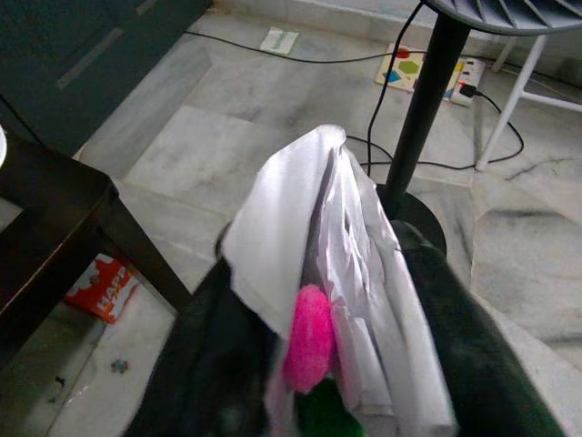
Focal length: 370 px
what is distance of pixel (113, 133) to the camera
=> 96.0 centimetres
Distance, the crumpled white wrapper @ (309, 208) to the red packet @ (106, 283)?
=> 71.0 centimetres
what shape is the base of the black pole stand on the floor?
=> It's a round, flat disc.
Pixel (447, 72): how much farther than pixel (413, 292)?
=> 38.1 centimetres
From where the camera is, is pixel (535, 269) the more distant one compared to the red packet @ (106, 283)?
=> Yes
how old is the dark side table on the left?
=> I can't tell its age from a photo.
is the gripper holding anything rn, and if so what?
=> Yes, it looks like it's holding a crumpled white sheet, like paper or a wrapper, with something fuzzy and bright pink against it.
